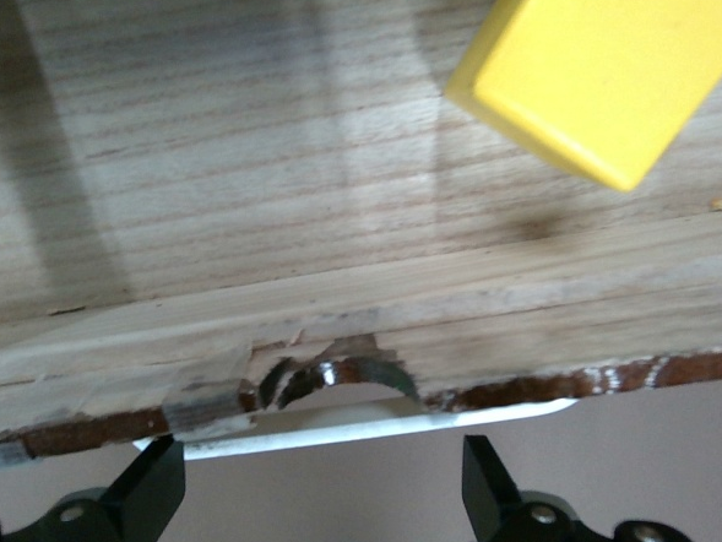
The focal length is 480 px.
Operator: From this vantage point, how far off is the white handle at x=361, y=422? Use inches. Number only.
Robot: 6.7
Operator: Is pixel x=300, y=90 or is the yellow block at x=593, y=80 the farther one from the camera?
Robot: pixel x=300, y=90
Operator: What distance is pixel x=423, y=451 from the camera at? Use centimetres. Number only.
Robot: 33.5
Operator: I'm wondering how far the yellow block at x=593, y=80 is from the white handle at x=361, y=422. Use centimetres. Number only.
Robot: 12.8
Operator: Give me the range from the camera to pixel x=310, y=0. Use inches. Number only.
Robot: 5.9
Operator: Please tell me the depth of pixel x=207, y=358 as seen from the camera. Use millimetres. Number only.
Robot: 124
